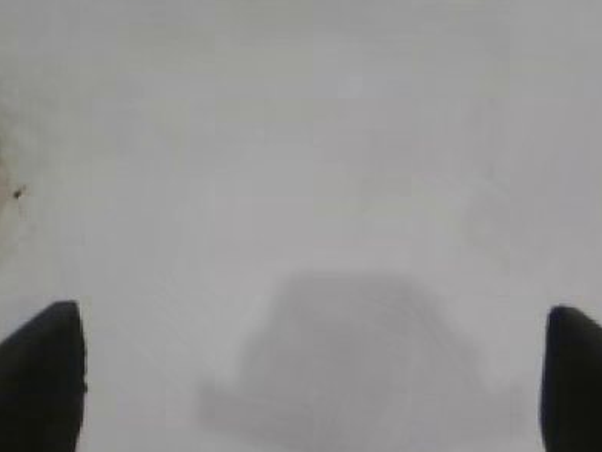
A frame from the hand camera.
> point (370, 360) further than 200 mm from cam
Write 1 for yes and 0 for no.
1
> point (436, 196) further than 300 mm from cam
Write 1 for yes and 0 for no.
1
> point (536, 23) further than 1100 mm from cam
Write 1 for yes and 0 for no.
0
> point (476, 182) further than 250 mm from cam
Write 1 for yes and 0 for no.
1
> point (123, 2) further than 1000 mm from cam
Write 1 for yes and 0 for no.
0
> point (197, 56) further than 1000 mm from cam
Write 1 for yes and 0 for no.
0
